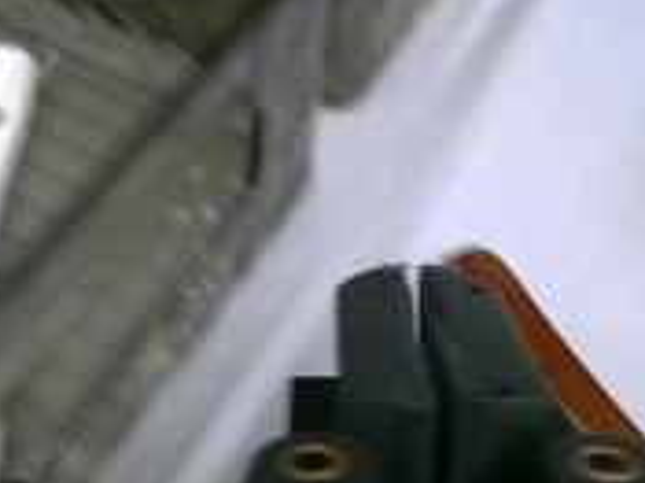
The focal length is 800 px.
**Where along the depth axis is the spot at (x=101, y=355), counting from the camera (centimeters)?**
14.1 centimeters

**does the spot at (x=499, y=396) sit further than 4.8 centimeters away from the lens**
yes

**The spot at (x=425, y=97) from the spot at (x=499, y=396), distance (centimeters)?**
16.8 centimeters

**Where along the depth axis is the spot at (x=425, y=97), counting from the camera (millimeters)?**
231 millimeters

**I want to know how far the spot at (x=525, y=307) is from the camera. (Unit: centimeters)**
19.1 centimeters

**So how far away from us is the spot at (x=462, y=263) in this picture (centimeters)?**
19.7 centimeters

